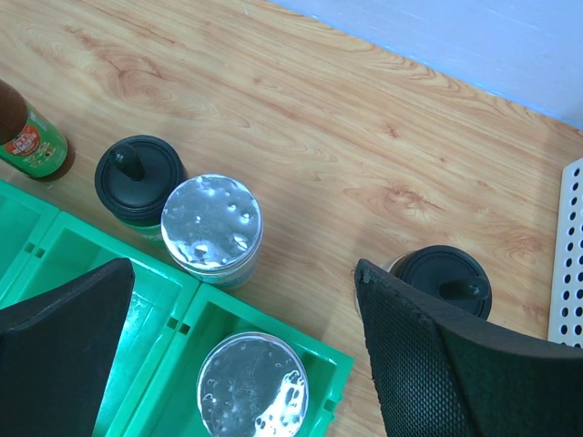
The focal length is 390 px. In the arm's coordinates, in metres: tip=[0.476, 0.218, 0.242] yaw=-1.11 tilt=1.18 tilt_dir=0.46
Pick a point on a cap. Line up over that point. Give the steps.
Cap: at (138, 172)
Going straight down, the gripper lands at: (244, 302)
Offset right in the picture ≈ -0.070 m
Offset up in the picture ≈ 0.079 m
Picture right, in the arm's axes = (cos(yaw), sin(yaw)) = (cos(-1.11), sin(-1.11)) = (0.445, -0.896)
Picture up, in the arm's axes = (-sin(yaw), cos(yaw)) = (0.896, 0.445)
Move = offset right × picture right + offset up × picture up = -0.070 × (0.445, -0.896) + 0.079 × (0.896, 0.445) = (0.040, 0.098) m
Target = tip + move = (0.476, 0.218) + (0.040, 0.098) = (0.516, 0.316) m
Distance to move = √(0.040² + 0.098²) = 0.106 m
Lined up before the move (within 0.02 m)? 0.106 ≥ 0.02, so no
